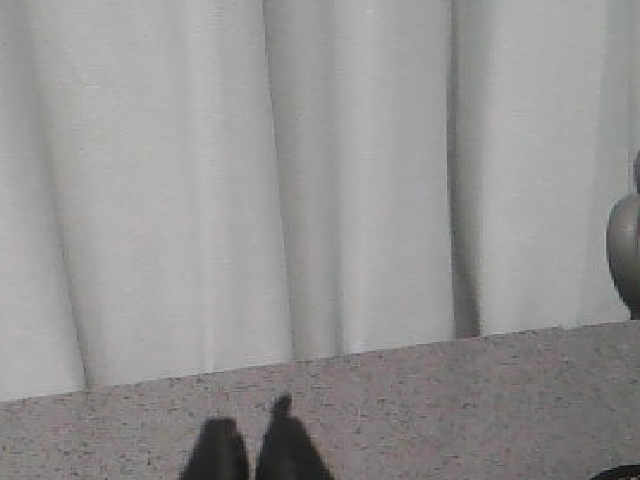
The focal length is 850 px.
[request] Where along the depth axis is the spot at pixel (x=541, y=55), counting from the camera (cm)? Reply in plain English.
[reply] 60.7 cm or so.
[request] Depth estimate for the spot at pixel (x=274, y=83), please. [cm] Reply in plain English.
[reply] 58.7 cm from the camera.
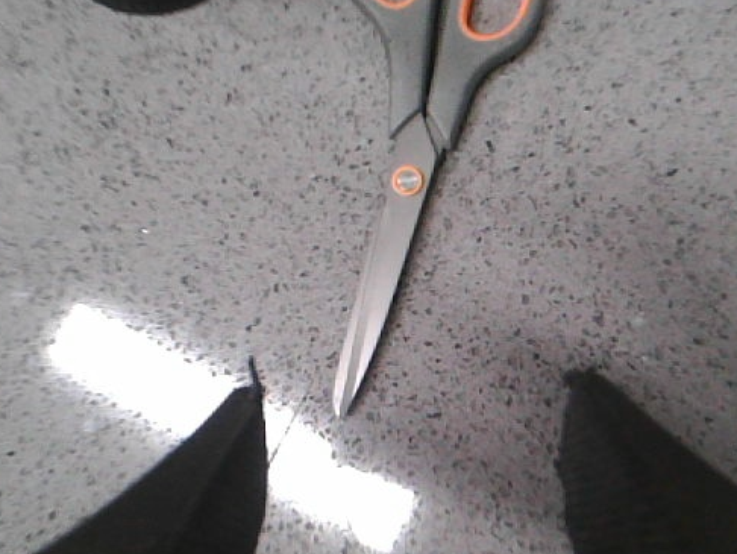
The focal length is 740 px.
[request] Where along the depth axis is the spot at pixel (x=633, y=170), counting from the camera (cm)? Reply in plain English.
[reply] 24.7 cm or so.
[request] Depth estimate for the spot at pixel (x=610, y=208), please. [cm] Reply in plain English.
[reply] 24.7 cm from the camera.
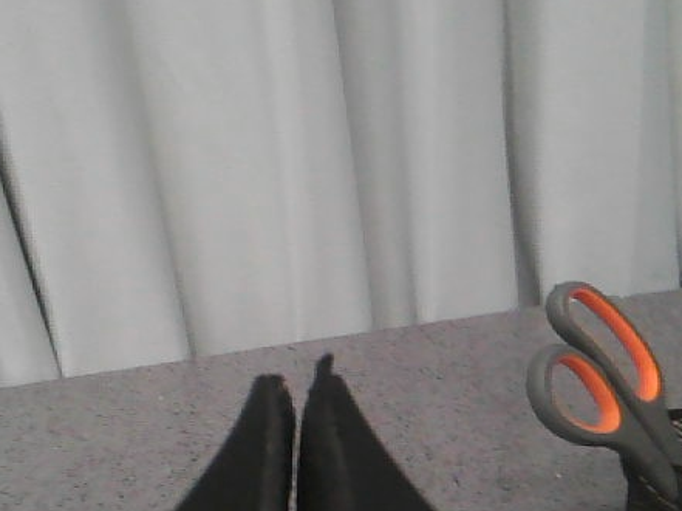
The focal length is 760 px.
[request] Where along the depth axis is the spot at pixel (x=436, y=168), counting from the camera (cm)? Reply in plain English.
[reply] 61.3 cm or so.
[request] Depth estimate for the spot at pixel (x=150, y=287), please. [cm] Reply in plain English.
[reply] 60.1 cm from the camera.
